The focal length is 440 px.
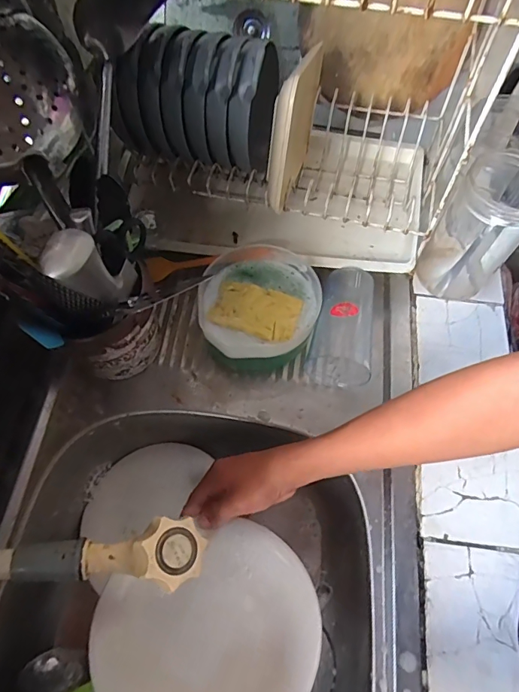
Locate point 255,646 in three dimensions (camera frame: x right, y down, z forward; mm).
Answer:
(-4, 264, 385)

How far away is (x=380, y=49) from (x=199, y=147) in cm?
30.4

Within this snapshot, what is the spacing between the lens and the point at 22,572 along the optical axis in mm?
340

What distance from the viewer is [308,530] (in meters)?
0.566

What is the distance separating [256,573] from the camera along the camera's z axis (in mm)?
431

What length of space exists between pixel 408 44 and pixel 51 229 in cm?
53.8

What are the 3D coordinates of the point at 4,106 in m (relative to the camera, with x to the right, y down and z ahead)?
(-0.218, -0.204, 0.373)

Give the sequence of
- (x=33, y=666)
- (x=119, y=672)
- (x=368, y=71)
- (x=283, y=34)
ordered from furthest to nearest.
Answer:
1. (x=283, y=34)
2. (x=368, y=71)
3. (x=33, y=666)
4. (x=119, y=672)

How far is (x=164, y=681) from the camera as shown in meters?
0.350

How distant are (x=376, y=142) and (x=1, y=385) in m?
0.613

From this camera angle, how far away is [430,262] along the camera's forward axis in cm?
60.2

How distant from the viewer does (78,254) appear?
258 millimetres

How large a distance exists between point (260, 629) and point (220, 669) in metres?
0.046

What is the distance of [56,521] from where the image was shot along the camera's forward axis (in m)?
0.523

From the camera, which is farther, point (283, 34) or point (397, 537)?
point (283, 34)

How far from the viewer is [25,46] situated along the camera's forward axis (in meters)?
0.389

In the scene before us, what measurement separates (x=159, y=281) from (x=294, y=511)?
35.6 centimetres

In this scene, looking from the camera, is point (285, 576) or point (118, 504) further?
point (118, 504)

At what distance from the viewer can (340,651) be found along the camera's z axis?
491 millimetres

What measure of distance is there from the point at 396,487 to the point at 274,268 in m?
0.298

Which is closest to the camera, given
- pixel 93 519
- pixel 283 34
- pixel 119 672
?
pixel 119 672

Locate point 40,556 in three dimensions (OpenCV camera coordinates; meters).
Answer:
(-0.172, 0.165, 0.343)

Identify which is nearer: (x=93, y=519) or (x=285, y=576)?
(x=285, y=576)
